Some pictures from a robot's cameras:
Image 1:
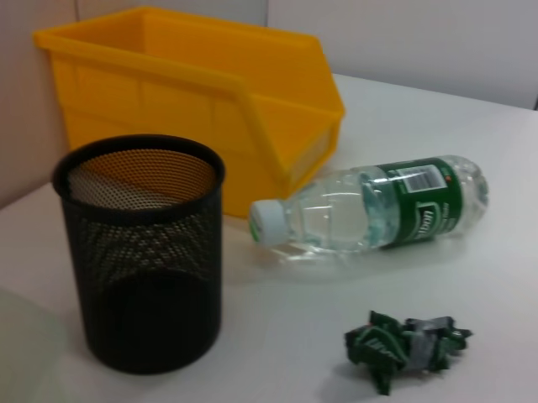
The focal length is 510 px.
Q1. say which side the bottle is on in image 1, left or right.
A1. Right

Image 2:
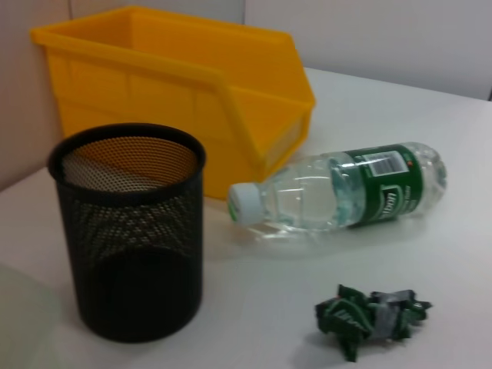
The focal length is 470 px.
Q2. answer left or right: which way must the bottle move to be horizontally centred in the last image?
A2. Left

